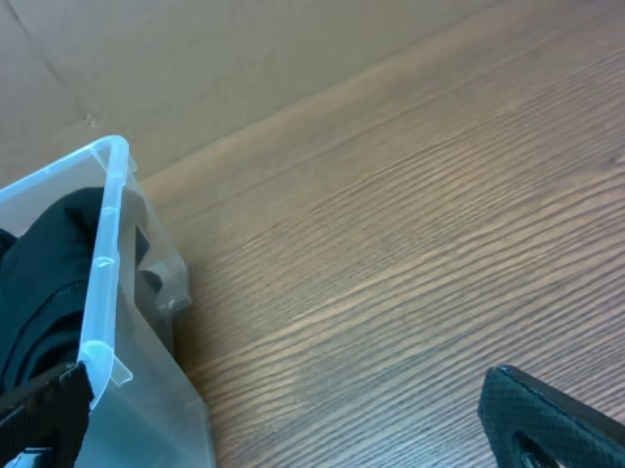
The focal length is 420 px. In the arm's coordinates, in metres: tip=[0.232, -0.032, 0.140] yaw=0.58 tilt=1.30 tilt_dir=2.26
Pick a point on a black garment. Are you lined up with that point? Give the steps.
Black garment: pixel (16, 299)
Going straight down, the gripper lands: below the picture
Offset right in the picture ≈ -0.156 m
Offset up in the picture ≈ 0.088 m
Picture right, in the arm's axes = (cos(yaw), sin(yaw)) = (cos(0.58), sin(0.58)) = (0.836, 0.548)
Picture up, in the arm's axes = (-sin(yaw), cos(yaw)) = (-0.548, 0.836)
Move = offset right × picture right + offset up × picture up = -0.156 × (0.836, 0.548) + 0.088 × (-0.548, 0.836) = (-0.179, -0.012) m
New position = tip + move = (0.232, -0.032) + (-0.179, -0.012) = (0.053, -0.044) m
Distance to move = √((-0.179)² + (-0.012)²) = 0.179 m
Lined up (within 0.02 m)? 0.179 ≥ 0.02, so no
